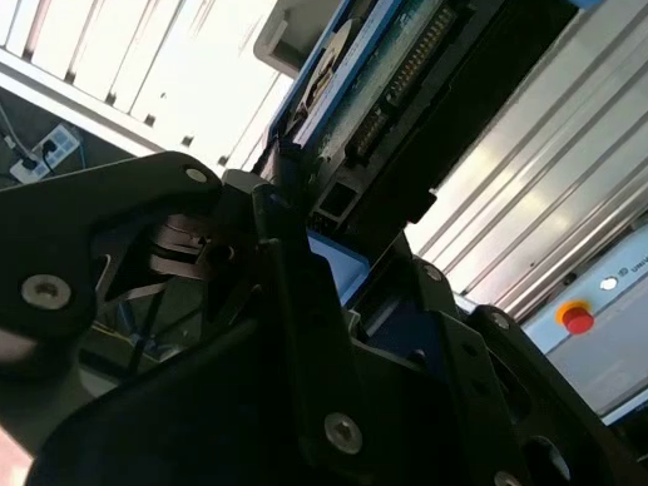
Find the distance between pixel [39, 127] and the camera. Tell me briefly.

It's roughly 132.2 cm from the lens.

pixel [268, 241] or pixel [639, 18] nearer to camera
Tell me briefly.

Pixel [268, 241] is nearer.

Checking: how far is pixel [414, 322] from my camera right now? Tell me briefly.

The camera is 11.6 cm from pixel [414, 322].

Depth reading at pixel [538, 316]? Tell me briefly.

Estimated at 57.1 cm.

